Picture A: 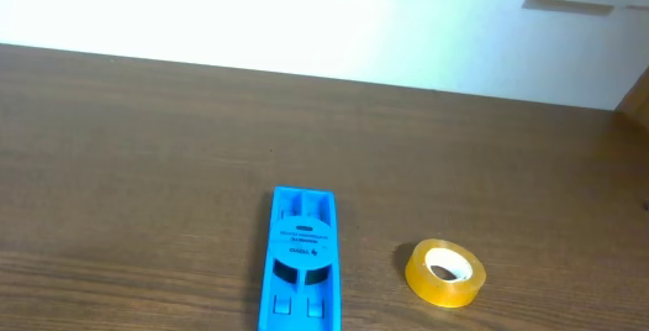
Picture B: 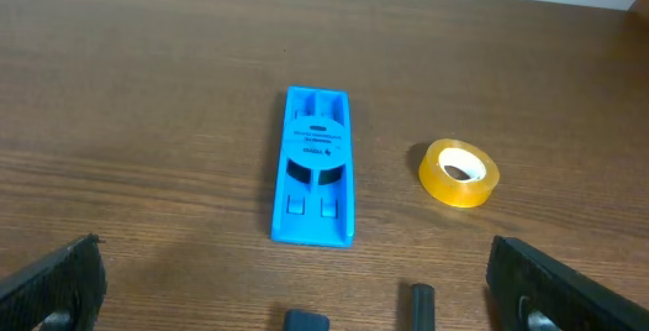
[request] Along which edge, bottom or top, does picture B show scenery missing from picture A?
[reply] bottom
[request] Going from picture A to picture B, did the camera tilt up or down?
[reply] down
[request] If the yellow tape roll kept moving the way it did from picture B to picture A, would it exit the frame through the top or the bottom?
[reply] the bottom
